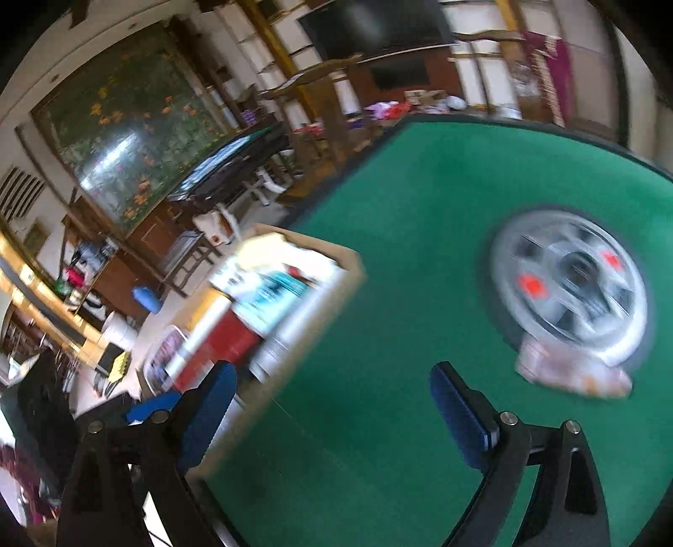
Question: I want to know how far the spot at pixel (x=366, y=383) is from the camera. [feet]
Answer: Approximately 0.7 ft.

Question: I want to know how far the spot at pixel (x=266, y=375) is from the camera. [feet]
Answer: Approximately 0.7 ft.

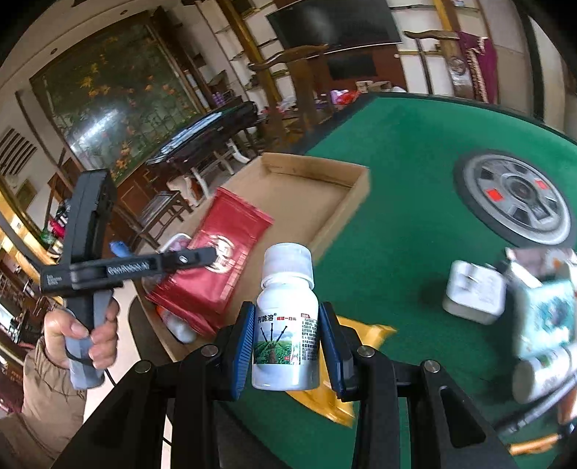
Question: I want to know how far the spot at pixel (x=371, y=65) is from the camera. [feet]
Answer: Approximately 5.4 ft.

Question: I want to know how far the spot at pixel (x=302, y=370) is from the camera. [feet]
Answer: Approximately 0.3 ft.

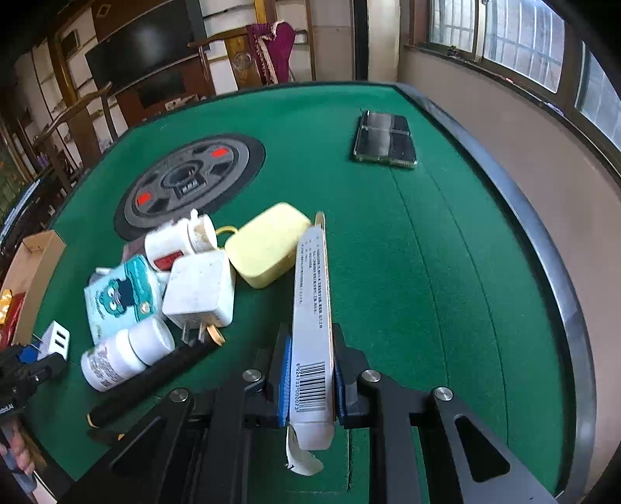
Question: I want to know how far the spot at pixel (x=446, y=356) is from the camera. [feet]
Answer: Approximately 0.4 ft.

Question: I want to know how far the spot at pixel (x=364, y=415) is from the camera. [feet]
Answer: Approximately 0.2 ft.

